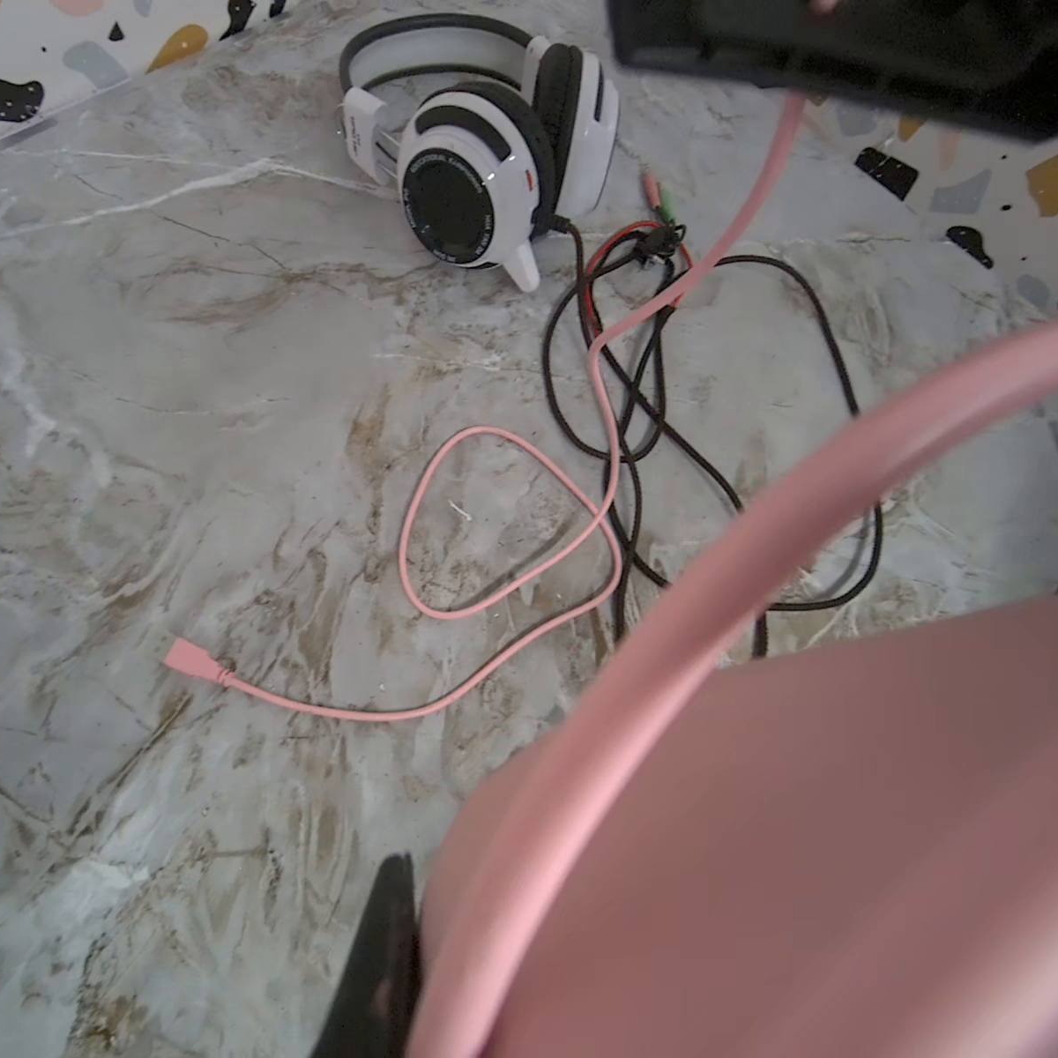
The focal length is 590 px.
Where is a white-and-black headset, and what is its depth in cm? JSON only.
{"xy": [497, 163], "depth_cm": 34.7}
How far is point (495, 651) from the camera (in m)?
0.34
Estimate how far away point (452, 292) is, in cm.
42.0
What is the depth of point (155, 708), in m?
0.31
